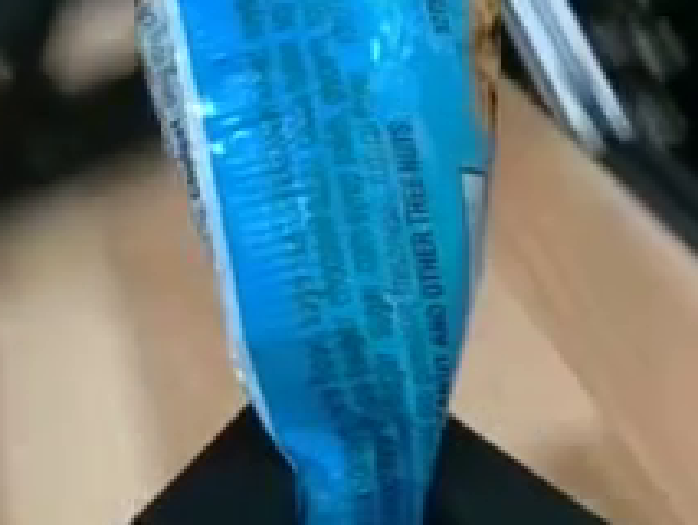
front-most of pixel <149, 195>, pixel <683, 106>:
pixel <149, 195>
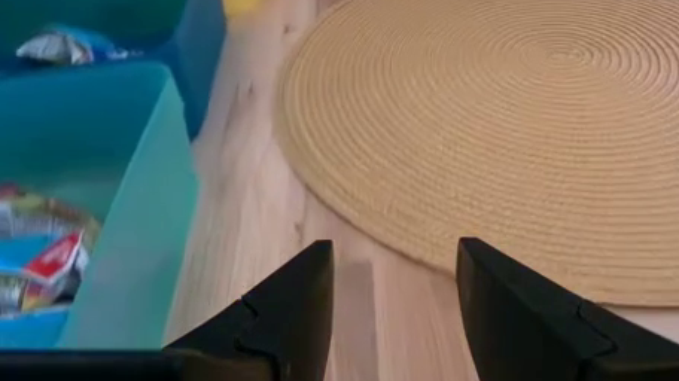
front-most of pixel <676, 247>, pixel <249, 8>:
pixel <676, 247>
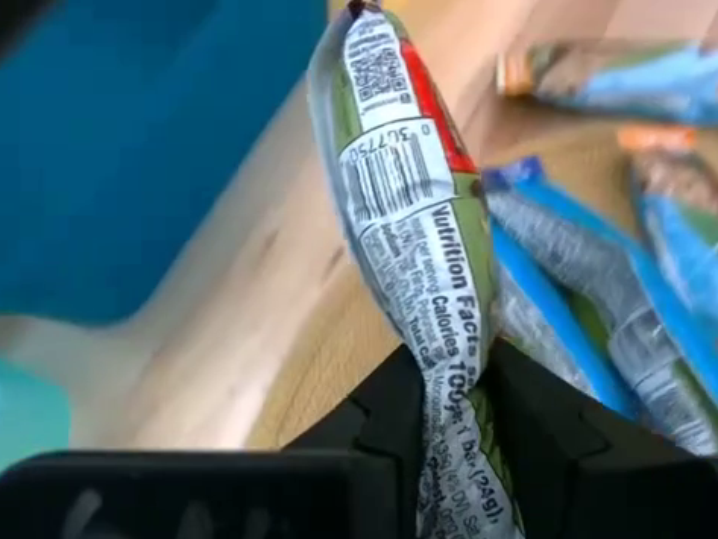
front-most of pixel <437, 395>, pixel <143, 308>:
pixel <437, 395>
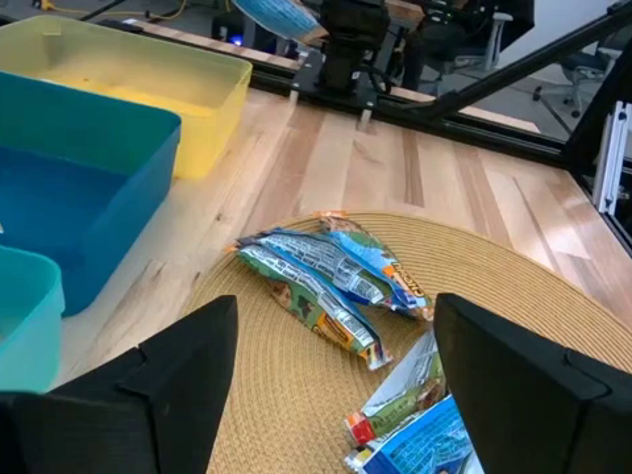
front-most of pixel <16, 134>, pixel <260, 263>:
pixel <260, 263>
